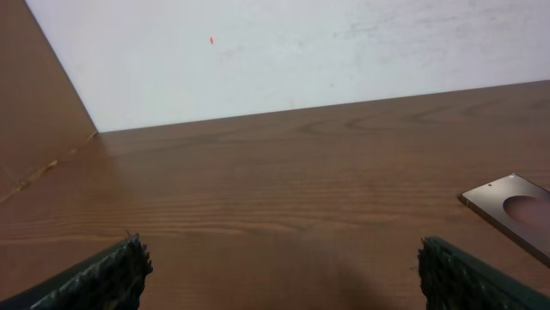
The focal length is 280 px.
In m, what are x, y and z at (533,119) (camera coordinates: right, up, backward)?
(0.397, 0.056, -0.429)

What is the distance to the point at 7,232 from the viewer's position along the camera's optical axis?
15.68 inches

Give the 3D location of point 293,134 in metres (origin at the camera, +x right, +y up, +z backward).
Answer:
(0.029, 0.037, -0.510)

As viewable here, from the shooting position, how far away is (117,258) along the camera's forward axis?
80 millimetres

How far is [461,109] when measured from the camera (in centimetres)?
48.8

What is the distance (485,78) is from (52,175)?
860 mm

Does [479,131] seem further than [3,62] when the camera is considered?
No

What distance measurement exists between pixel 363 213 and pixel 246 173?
0.186m

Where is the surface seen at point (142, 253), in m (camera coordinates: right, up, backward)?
(-0.046, -0.033, -0.094)

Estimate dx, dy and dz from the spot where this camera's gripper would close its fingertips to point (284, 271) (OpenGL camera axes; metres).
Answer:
(0.008, -0.080, -0.178)

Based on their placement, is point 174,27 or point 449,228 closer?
point 449,228

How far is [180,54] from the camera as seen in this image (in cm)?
56.9

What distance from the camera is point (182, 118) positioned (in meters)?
0.645

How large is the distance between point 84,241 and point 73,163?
0.919 feet

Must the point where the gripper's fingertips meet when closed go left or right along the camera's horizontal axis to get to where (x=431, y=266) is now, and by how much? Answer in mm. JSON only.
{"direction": "right", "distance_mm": 52}

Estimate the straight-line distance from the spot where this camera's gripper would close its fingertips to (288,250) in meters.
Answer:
0.211

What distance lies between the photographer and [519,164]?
348mm

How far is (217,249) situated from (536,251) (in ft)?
0.999

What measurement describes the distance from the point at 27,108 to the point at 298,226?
22.25 inches

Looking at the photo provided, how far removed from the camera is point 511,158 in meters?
0.359

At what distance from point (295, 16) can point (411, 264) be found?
45.1cm

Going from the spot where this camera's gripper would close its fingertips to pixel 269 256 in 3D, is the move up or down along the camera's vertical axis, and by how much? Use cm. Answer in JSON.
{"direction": "down", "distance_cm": 7.1}

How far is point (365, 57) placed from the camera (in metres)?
0.543

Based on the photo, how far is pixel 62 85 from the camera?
59.6 cm

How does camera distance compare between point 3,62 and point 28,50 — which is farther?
point 28,50

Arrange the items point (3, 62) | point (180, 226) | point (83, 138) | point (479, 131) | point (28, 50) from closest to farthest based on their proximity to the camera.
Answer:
point (180, 226), point (479, 131), point (3, 62), point (28, 50), point (83, 138)

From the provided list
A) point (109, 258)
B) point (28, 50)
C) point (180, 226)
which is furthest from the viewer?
point (28, 50)
